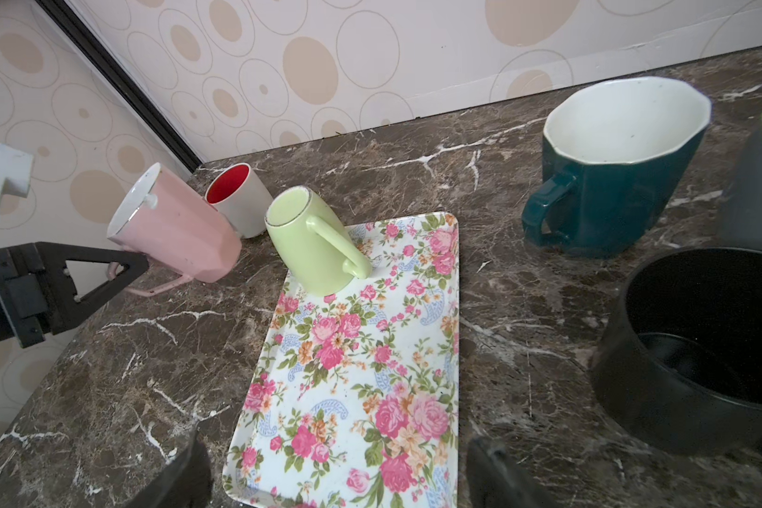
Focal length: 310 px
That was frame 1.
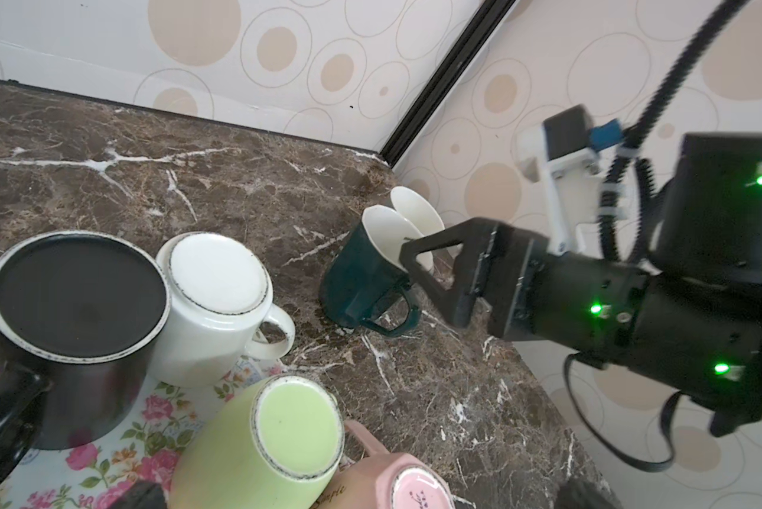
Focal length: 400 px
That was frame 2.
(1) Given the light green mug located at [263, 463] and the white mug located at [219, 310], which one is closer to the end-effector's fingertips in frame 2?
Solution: the light green mug
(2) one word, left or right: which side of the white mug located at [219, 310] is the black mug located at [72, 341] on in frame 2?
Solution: left
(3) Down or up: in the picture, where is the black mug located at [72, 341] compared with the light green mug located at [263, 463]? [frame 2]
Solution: up
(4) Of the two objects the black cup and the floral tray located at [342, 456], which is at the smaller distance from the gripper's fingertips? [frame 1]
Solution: the floral tray
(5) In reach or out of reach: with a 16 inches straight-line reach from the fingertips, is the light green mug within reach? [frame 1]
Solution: yes
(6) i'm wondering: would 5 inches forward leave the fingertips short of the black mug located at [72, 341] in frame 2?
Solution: no
